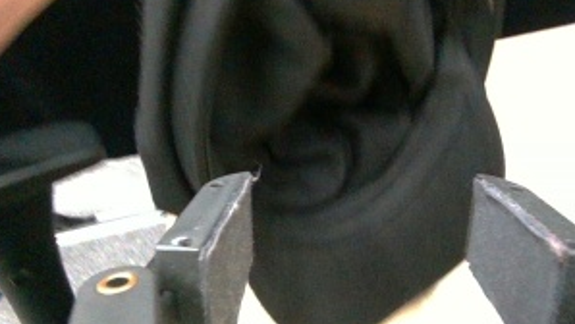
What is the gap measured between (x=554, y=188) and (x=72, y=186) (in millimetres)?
1455

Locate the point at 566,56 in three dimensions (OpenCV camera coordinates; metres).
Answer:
(0.344, -0.130, 0.491)

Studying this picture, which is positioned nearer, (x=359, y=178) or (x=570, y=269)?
(x=570, y=269)

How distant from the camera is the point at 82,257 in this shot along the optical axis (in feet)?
4.057

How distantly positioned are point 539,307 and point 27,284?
567mm

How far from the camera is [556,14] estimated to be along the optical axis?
3.500ft

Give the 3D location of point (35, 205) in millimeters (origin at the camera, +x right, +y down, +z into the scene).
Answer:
(-264, 46, 462)

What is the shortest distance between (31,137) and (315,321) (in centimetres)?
37.8

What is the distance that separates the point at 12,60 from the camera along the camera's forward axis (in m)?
1.033

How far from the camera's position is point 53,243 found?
50.5 centimetres

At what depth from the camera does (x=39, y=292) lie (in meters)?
0.519

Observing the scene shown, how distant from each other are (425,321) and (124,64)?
99.4 centimetres

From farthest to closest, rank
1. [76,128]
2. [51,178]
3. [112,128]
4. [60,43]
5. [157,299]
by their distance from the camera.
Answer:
[112,128], [60,43], [76,128], [51,178], [157,299]

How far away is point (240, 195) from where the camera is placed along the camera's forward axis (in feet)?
0.318

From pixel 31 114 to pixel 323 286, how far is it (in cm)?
108.9

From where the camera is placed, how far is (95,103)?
3.690ft

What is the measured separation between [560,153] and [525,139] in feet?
0.109

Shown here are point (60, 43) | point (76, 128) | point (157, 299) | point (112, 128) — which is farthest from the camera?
point (112, 128)

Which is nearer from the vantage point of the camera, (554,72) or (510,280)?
(510,280)

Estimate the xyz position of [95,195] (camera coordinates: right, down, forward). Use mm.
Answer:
(-619, 111, 1409)

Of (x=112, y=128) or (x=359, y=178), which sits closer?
(x=359, y=178)

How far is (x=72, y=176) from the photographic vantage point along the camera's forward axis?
0.444 meters

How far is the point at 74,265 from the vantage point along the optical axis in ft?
4.009
